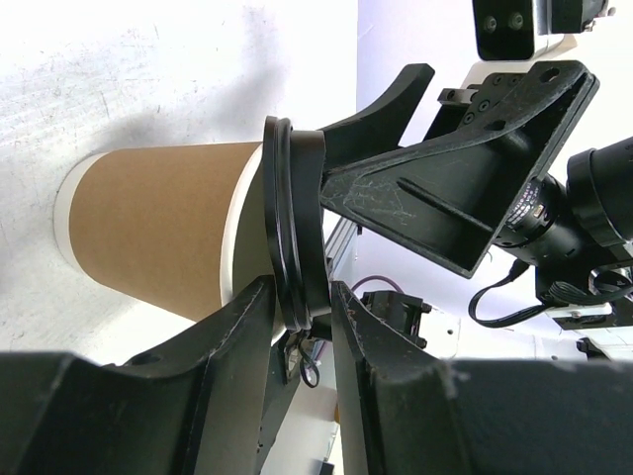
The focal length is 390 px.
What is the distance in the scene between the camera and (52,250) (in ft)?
0.535

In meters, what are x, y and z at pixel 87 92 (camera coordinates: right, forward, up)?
(-0.099, 0.167, 0.065)

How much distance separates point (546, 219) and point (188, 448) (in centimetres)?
23.5

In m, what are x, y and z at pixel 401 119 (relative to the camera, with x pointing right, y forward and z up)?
(0.054, 0.241, 0.076)

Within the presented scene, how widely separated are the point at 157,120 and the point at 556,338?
46.8cm

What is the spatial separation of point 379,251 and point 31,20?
725 mm

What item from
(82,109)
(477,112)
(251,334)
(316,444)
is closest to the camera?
(251,334)

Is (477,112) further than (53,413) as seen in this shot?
Yes

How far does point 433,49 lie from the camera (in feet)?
1.950

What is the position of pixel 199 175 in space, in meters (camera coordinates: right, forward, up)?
(-0.040, 0.136, 0.023)

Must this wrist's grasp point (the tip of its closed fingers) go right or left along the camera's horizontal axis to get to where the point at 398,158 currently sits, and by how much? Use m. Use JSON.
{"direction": "right", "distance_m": 0.039}

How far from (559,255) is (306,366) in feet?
1.120

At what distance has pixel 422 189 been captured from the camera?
0.166m

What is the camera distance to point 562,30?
0.199 metres

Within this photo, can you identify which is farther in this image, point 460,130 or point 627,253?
point 627,253

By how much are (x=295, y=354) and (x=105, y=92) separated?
0.375 m

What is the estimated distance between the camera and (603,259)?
0.247m

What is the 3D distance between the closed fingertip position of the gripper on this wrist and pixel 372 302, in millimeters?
370

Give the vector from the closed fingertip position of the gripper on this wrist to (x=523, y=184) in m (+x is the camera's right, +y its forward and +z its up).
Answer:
(0.095, 0.017, 0.042)

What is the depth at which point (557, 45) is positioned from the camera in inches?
8.03

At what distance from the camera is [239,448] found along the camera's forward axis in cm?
8.7

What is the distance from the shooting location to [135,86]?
0.631 feet

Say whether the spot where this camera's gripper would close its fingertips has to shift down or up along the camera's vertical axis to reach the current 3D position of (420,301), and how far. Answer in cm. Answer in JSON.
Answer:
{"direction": "down", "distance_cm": 5.6}

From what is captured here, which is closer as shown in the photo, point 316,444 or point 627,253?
point 627,253

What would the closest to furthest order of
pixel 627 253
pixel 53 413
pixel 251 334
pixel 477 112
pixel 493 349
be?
pixel 53 413, pixel 251 334, pixel 477 112, pixel 627 253, pixel 493 349

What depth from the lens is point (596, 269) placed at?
0.251 metres

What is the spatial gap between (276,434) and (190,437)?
0.475m
